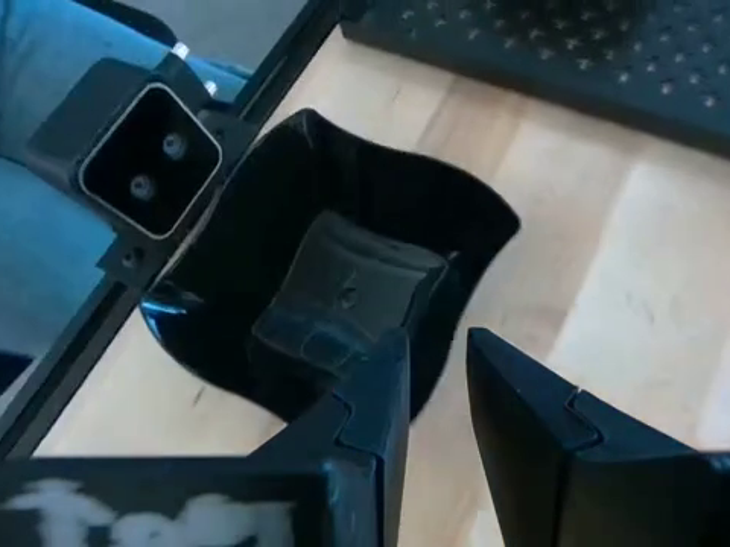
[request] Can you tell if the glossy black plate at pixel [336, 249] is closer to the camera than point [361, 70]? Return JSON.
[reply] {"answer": true}
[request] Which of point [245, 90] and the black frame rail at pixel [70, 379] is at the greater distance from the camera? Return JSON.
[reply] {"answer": "point [245, 90]"}
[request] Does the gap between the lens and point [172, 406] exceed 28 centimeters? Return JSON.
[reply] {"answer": false}
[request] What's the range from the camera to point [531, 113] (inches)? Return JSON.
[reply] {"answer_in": 7.3}
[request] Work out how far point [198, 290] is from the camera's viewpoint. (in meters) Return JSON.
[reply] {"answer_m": 0.165}
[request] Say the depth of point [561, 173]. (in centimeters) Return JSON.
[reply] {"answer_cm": 17.4}
